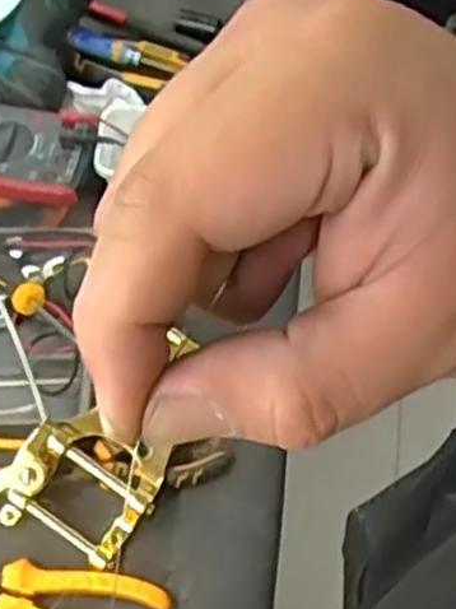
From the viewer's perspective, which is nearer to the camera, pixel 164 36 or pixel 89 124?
pixel 89 124

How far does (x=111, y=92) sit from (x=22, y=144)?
4.07 inches

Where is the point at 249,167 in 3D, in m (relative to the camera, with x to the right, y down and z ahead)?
(0.004, -0.023, 0.153)

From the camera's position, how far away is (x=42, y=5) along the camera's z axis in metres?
0.811

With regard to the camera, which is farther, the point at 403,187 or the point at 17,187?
the point at 17,187

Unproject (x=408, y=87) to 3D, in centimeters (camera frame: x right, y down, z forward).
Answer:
(3.2, -3.8, 15.8)

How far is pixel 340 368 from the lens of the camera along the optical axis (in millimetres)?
166

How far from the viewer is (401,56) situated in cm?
15.7

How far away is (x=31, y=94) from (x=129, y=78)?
0.105 meters

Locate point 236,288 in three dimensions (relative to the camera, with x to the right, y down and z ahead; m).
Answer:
(0.002, -0.003, 0.184)

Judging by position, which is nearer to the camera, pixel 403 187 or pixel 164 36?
pixel 403 187

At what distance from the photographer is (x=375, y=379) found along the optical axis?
17.1cm

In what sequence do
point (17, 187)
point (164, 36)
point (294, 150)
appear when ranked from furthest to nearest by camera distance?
1. point (164, 36)
2. point (17, 187)
3. point (294, 150)

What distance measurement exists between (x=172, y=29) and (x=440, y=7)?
0.653 meters

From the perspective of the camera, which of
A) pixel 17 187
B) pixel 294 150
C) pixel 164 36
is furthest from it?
pixel 164 36

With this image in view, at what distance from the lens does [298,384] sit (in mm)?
164

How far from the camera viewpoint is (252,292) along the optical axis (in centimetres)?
18.5

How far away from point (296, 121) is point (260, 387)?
0.048m

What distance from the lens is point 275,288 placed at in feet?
0.605

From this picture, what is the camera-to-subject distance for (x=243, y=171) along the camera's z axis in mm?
153

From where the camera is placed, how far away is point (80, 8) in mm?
826

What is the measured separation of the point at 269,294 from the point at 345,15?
57 mm

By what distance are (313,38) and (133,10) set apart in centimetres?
78.9
